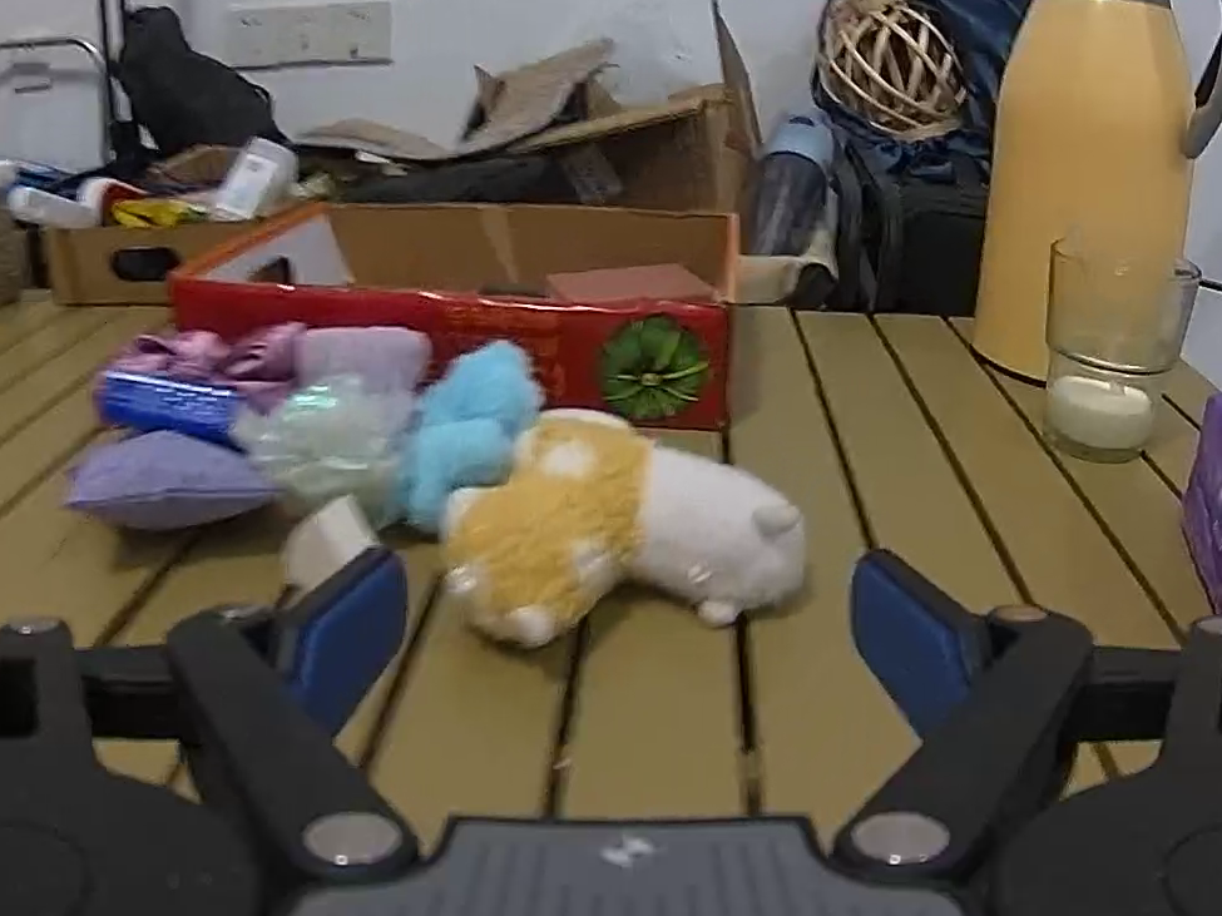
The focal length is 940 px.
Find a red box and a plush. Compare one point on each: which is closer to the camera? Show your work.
Red box: at (380, 252), depth ≈ 70.9 cm
Plush: at (597, 506), depth ≈ 32.5 cm
Depths: 32.5 < 70.9
Closer: plush
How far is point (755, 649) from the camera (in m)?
0.318
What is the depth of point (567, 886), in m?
0.052
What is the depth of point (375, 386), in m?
0.416
